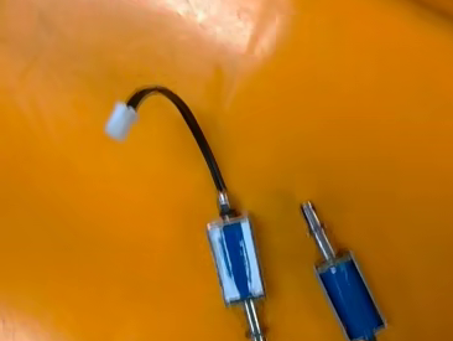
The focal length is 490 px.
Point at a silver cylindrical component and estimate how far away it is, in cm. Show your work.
Location: (314, 226)
Edge pixels: (303, 202), (331, 259)
Size in pixels = √((331 - 303)² + (259 - 202)²) = 64 px
True size ≈ 2.2 cm
Distance = focal length · true size / size in pixels = 490 · 2.2 / 64 = 16.8 cm
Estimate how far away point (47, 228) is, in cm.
18.0
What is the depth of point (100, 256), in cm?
18.2
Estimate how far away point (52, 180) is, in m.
0.176
